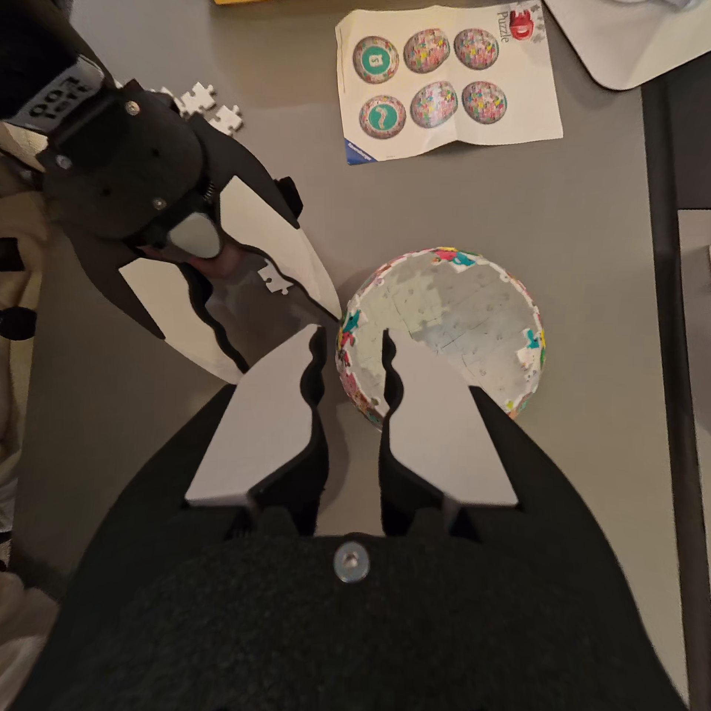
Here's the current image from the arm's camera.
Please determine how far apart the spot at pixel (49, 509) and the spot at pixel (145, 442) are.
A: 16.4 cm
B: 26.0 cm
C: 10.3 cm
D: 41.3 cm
C
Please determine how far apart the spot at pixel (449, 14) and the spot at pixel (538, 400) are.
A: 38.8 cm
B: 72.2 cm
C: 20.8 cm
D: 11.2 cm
A
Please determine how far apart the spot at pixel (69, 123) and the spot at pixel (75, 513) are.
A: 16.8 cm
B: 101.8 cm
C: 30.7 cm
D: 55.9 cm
C
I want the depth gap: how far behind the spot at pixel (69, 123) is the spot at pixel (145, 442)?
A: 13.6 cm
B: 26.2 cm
A
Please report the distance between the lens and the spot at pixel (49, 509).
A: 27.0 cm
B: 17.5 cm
A
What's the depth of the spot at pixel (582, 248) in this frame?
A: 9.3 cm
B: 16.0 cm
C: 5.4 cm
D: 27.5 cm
D
